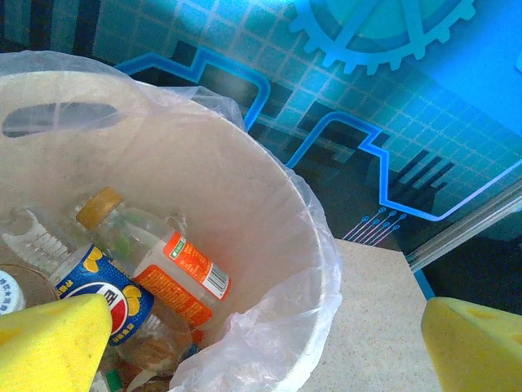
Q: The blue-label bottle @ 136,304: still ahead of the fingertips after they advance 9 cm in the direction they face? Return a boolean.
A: True
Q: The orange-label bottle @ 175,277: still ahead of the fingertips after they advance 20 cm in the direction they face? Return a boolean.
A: False
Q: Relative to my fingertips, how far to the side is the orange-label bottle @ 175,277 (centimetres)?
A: 7.9 cm to the left.
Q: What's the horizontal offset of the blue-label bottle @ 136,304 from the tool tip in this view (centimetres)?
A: 11.4 cm to the left.
